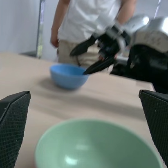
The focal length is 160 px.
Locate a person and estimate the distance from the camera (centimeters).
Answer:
[95, 11], 92.9 centimeters

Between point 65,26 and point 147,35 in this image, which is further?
point 65,26

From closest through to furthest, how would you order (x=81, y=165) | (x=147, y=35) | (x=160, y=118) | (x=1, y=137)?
(x=1, y=137) → (x=160, y=118) → (x=81, y=165) → (x=147, y=35)

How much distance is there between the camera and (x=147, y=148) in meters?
0.216

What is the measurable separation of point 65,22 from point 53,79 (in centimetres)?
58.5

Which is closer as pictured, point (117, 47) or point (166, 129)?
point (166, 129)

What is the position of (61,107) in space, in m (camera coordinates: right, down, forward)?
(-0.057, 0.059, 0.406)

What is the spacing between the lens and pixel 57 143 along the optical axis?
23.5cm

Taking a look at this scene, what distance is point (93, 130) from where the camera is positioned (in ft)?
0.865

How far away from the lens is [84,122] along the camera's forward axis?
0.854ft

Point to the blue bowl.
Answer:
(67, 75)

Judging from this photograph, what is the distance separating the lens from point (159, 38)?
35.2 centimetres

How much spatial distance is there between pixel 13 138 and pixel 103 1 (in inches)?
38.76

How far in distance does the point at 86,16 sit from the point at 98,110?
694 millimetres

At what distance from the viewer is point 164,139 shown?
8.0 centimetres

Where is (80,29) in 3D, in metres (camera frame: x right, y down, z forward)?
(-0.023, -0.323, 0.955)

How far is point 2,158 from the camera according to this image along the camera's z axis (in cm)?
6.1

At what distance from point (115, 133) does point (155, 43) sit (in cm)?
22.3

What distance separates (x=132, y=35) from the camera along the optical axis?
1.237 feet
